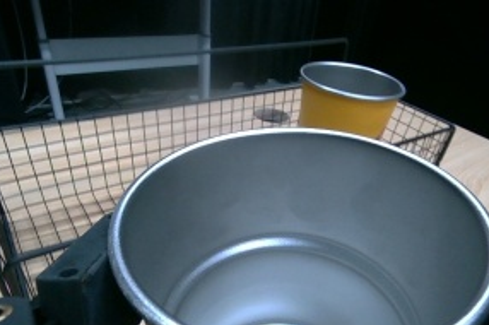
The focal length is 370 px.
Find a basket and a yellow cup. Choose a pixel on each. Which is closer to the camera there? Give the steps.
Basket: pixel (35, 170), depth: about 35.1 cm
Yellow cup: pixel (353, 110), depth: about 27.6 cm
Compare the depths: 27.6 < 35.1
Closer to the camera: yellow cup
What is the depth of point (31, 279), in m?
0.248
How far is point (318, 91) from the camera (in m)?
0.285
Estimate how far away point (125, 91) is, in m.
2.134
